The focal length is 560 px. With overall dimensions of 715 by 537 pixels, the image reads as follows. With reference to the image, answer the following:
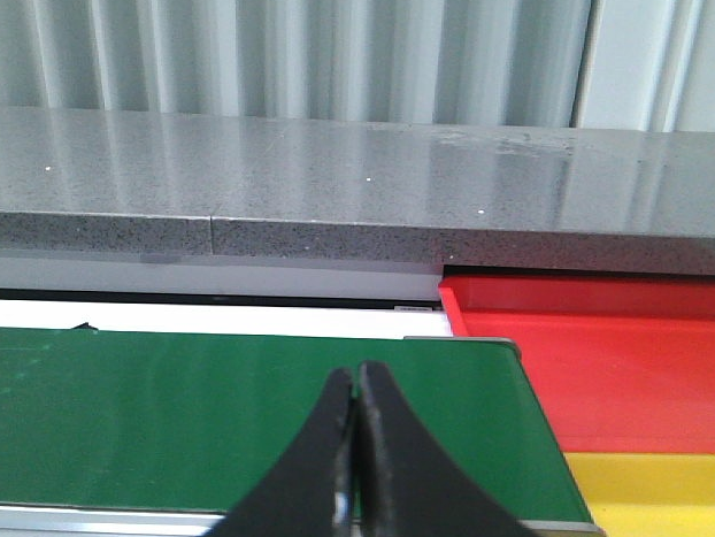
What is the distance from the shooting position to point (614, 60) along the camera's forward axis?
95.6 cm

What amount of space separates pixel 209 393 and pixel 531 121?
33.71 inches

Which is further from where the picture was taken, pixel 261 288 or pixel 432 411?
pixel 261 288

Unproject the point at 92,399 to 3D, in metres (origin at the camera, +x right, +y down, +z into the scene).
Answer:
(-0.147, 0.072, 0.317)

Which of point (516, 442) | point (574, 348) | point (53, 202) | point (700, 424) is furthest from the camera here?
point (53, 202)

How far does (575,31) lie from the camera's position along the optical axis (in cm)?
94.4

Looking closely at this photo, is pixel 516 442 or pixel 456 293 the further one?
pixel 456 293

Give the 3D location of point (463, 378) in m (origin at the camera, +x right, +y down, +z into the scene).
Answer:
(0.065, 0.067, 0.348)

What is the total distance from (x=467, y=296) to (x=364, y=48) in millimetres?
566

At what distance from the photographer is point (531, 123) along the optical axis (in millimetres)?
1009

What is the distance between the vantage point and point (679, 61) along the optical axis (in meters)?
0.949

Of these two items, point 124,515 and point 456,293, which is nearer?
point 124,515

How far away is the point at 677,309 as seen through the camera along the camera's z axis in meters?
0.556

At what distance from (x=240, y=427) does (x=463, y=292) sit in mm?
311

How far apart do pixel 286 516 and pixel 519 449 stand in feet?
0.836

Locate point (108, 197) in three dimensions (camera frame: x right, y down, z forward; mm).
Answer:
(-250, -72, 569)

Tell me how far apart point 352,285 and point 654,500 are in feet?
1.039

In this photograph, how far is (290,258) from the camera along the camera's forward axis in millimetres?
542

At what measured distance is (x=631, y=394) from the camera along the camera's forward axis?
44.9 cm

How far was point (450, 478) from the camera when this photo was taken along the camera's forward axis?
74mm

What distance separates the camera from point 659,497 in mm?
345

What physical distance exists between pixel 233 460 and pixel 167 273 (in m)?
0.333

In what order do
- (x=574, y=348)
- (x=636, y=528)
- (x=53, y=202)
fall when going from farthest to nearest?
(x=53, y=202) > (x=574, y=348) > (x=636, y=528)
